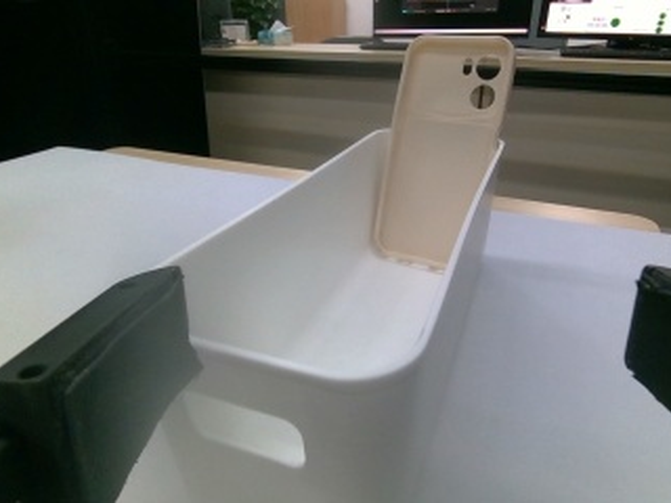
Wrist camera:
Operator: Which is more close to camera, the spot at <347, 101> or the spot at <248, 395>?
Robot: the spot at <248, 395>
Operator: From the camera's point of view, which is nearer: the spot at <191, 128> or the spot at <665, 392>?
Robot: the spot at <665, 392>
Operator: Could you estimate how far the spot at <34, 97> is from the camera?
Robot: about 147.5cm
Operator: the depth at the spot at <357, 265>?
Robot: about 34.6cm
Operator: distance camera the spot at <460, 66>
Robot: about 32.7cm
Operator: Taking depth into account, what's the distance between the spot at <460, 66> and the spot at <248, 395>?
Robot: about 28.9cm
